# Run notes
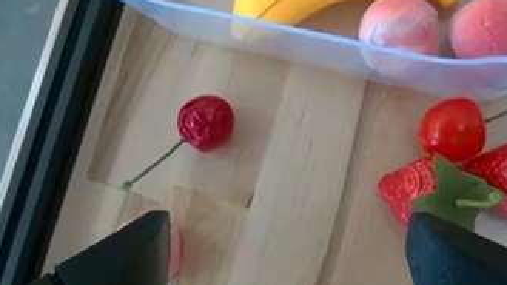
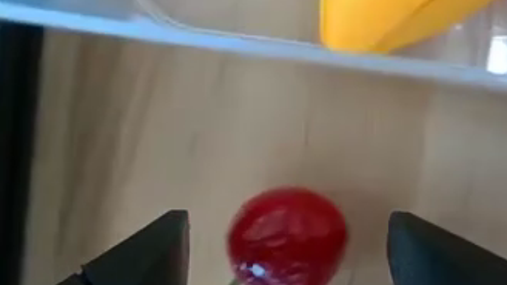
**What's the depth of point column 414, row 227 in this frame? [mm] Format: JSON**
{"answer_mm": 96}

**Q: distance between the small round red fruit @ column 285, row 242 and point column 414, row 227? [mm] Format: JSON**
{"answer_mm": 25}

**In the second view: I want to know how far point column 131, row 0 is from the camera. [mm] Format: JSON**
{"answer_mm": 120}

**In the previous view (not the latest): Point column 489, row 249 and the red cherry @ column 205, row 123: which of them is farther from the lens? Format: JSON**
{"answer": "red cherry @ column 205, row 123"}

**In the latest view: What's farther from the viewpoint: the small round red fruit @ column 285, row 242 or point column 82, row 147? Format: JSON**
{"answer": "point column 82, row 147"}

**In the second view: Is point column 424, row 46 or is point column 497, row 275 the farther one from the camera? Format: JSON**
{"answer": "point column 424, row 46"}

